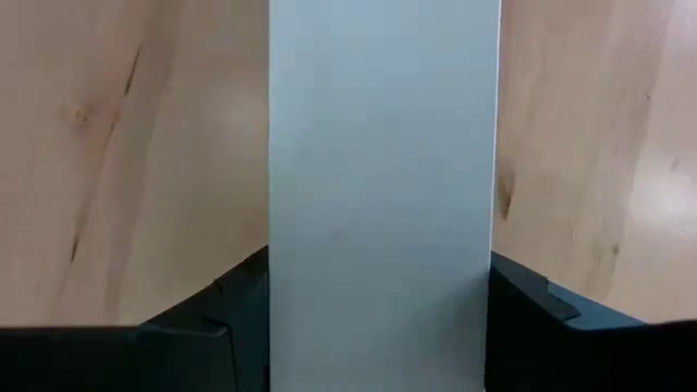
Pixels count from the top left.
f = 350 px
Find the difference in distance from the camera, the spot at pixel <679, 240> versus the spot at pixel <417, 364>. Approximately 2.0 inches.
What depth does the camera see the spot at pixel <190, 143> at? Roughly 4.5 inches from the viewpoint.
please estimate depth for the spot at pixel <426, 255> Looks like 3.0 inches.
Compute the depth of the spot at pixel <315, 221> in camera coordinates. 3.0 inches from the camera.
How much distance separates the camera from the spot at pixel <540, 367>? About 2.5 inches.
Please report the distance between the lens and the spot at pixel <536, 377>. 2.6 inches or so.
How far does the spot at pixel <190, 143> sit from the spot at pixel <540, 367>? I'd say 4.4 inches.
Estimate the true distance between the spot at pixel <536, 377> and the spot at pixel <417, 364>. Somewhere around 0.9 inches.
